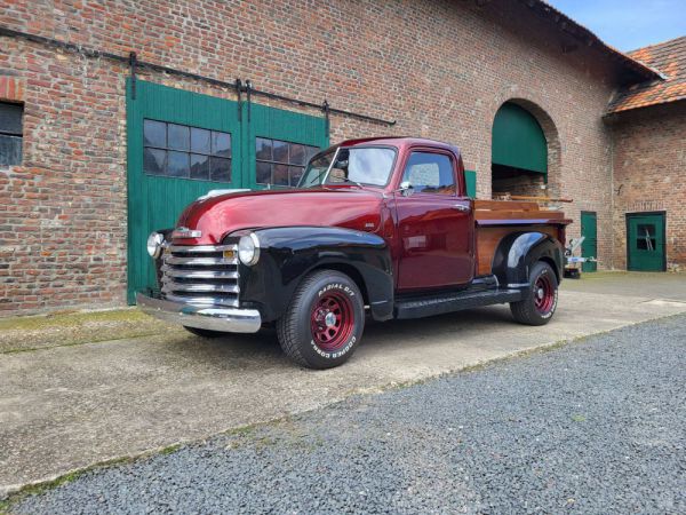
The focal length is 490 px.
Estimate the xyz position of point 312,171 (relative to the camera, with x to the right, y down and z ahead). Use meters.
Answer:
(-0.31, -0.89, 5.01)

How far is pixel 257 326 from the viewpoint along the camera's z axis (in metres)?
3.25

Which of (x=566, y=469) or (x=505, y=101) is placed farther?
(x=505, y=101)

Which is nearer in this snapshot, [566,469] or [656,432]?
[566,469]

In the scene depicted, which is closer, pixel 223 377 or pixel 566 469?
pixel 566 469

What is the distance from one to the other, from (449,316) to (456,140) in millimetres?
6437

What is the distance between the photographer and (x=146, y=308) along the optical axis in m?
3.91

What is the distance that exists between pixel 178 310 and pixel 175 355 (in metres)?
0.84

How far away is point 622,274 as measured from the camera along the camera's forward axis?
1485 centimetres

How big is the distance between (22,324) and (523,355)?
531 centimetres

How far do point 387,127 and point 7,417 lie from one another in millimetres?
8601

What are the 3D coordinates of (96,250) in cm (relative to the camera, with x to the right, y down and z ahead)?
(-330, -10, 650)

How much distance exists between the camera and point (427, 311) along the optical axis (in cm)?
432

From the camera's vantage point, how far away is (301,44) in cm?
860

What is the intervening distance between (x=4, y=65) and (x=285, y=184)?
424 centimetres

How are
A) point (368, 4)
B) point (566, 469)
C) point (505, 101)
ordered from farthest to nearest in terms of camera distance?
1. point (505, 101)
2. point (368, 4)
3. point (566, 469)

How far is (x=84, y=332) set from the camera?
514 cm

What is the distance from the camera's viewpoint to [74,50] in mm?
6312

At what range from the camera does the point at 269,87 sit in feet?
26.9

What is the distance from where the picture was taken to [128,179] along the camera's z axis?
6.73 meters

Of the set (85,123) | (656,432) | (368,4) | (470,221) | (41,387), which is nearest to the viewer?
(656,432)

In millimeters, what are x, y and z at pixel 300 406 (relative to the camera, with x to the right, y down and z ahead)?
(-249, 868, 2822)

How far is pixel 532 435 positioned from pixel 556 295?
3.78m
